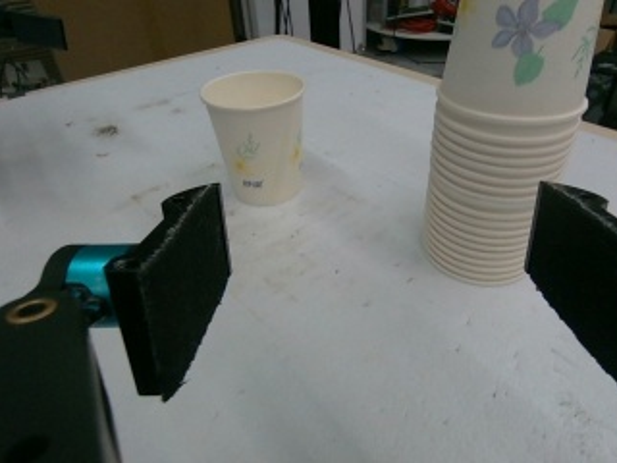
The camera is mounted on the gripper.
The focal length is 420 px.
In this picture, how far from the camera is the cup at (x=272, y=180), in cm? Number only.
29.9

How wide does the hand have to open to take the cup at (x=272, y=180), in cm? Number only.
5.4

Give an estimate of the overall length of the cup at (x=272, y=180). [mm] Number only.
98

